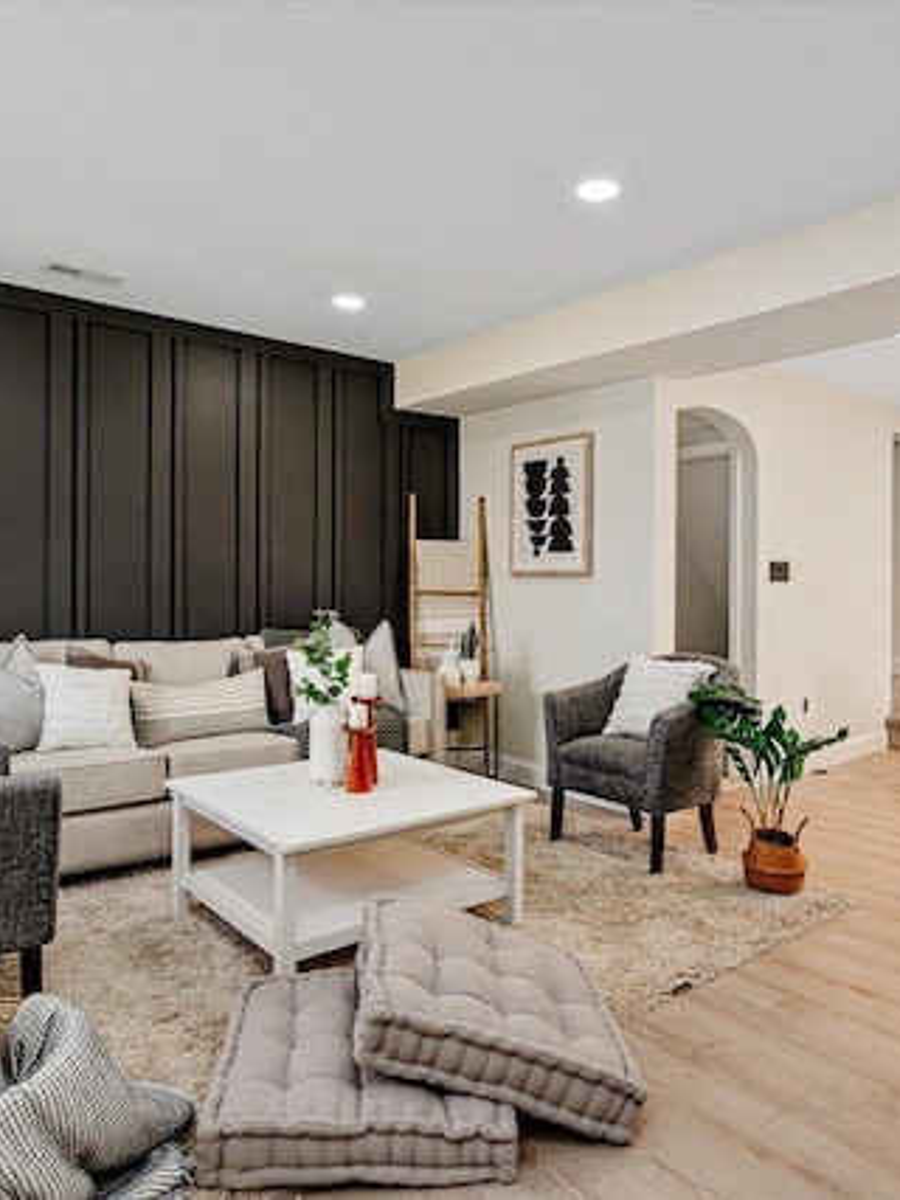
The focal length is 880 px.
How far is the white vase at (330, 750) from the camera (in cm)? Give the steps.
Edge pixels: (328, 705), (328, 787)
True span ≈ 29.0 cm
Apparent span = 787 - 705 = 82 px
Depth = focal length * true span / apparent span = 880 * 29.0 / 82 = 311.2 cm
